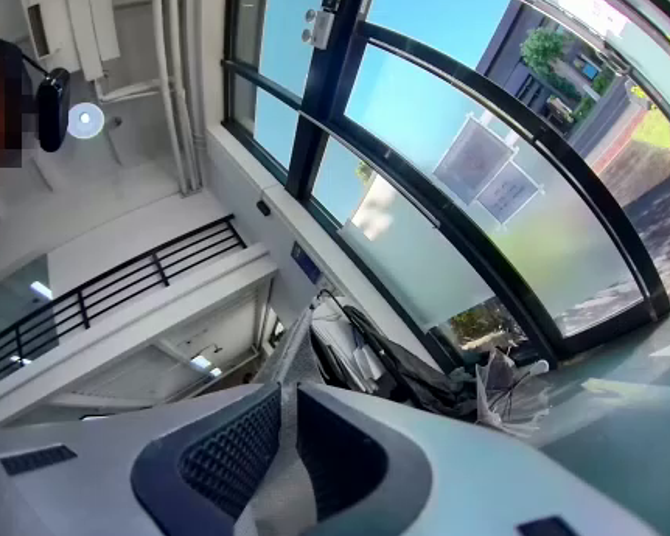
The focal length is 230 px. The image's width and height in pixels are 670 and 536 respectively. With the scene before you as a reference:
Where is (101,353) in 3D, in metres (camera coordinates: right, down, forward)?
(-2.705, 1.055, 1.866)

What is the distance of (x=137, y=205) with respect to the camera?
115.37 inches

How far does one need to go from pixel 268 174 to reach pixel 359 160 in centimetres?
123.7

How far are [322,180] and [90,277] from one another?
3423 millimetres

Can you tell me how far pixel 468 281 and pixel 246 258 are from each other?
97.55 inches

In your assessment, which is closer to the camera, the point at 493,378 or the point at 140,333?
the point at 493,378

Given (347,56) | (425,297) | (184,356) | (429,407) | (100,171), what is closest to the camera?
(347,56)

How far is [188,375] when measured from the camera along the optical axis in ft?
13.937

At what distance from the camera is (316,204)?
7.859 ft

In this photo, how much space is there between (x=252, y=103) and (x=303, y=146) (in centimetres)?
114.9

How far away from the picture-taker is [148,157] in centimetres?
285.4

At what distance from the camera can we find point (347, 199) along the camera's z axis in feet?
6.773

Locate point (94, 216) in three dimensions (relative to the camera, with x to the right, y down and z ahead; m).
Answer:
(-3.786, -0.843, 2.519)

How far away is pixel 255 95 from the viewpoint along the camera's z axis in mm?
2177

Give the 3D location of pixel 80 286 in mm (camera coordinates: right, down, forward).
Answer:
(-3528, 280, 2132)

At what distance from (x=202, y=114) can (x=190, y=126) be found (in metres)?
0.335

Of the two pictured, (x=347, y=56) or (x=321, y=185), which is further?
(x=321, y=185)

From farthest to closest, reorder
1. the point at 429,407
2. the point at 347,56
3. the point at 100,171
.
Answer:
the point at 100,171 > the point at 429,407 > the point at 347,56

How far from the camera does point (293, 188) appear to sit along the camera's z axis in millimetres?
2353

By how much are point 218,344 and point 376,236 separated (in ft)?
13.212

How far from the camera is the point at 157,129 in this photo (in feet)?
8.712

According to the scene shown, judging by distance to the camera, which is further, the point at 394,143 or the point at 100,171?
the point at 100,171

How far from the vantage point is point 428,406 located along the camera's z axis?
5.064 ft
